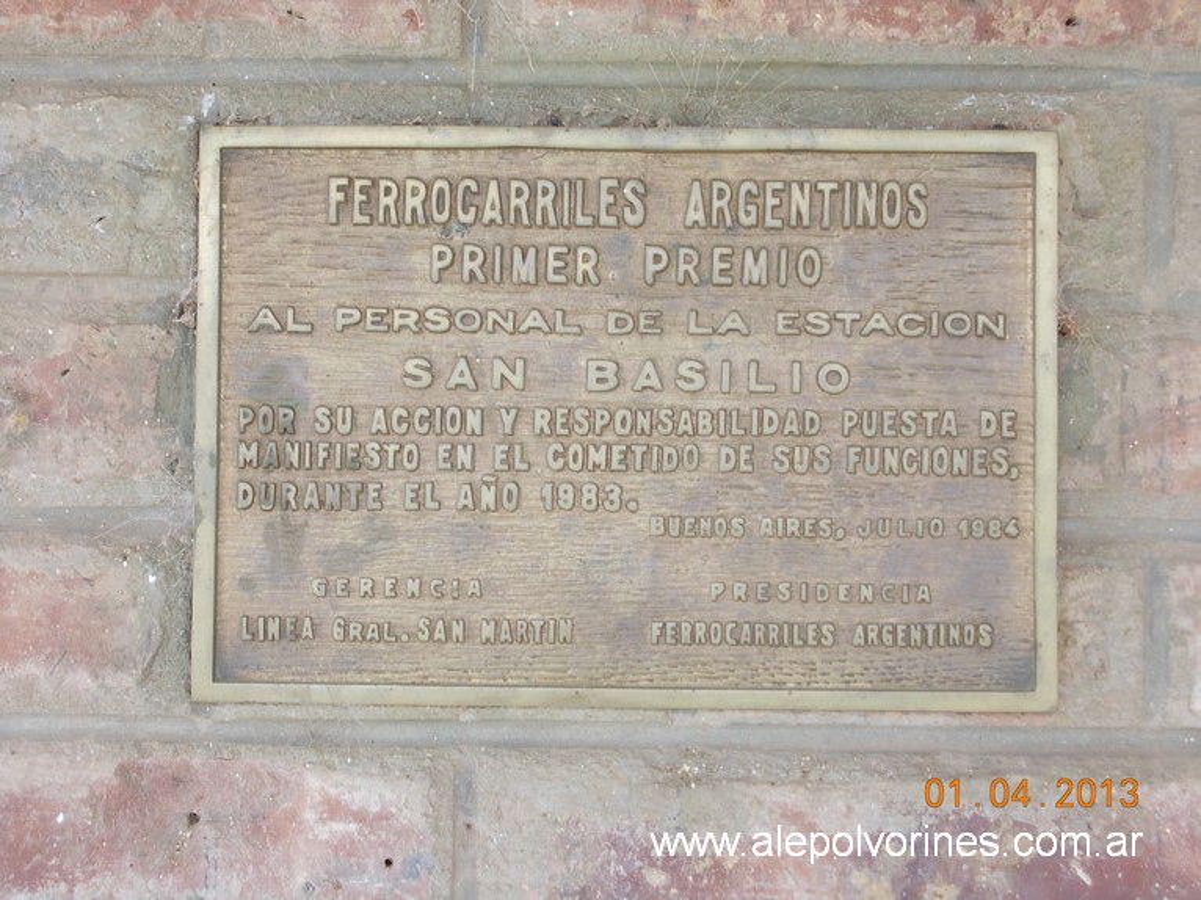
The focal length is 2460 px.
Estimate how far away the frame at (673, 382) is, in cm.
86.5
